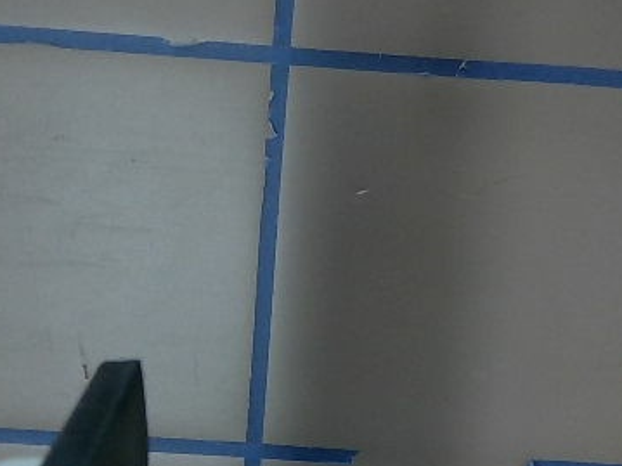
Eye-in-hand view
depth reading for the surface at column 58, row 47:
431mm
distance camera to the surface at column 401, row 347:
476mm
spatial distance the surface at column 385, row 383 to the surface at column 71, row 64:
253mm
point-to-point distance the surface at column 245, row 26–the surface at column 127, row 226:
129mm
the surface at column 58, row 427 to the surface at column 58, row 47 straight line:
222mm
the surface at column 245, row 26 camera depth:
428mm
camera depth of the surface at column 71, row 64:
433mm
